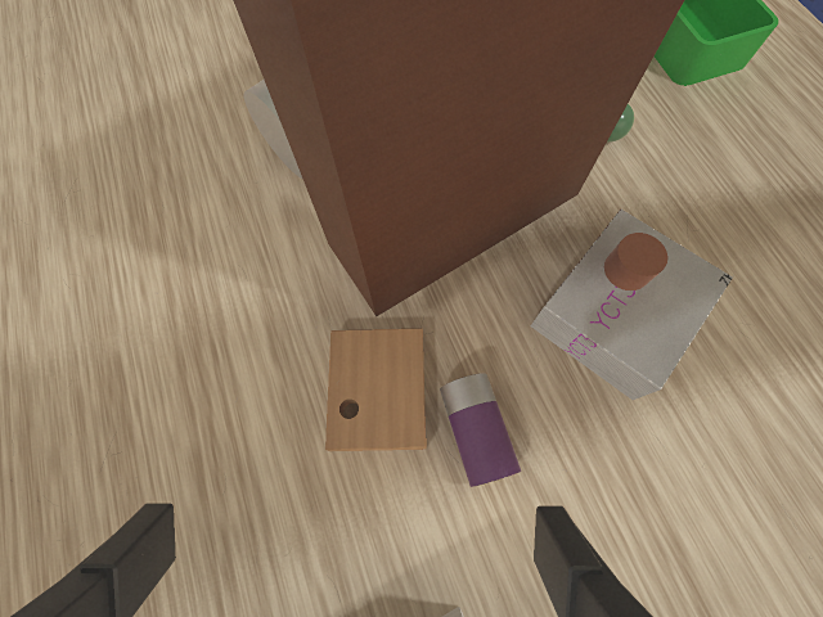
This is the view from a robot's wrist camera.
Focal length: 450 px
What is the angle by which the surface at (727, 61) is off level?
90°
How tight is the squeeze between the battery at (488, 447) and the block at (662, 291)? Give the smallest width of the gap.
0.04 m
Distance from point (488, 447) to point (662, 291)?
0.12 m
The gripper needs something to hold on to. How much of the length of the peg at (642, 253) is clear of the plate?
0.02 m
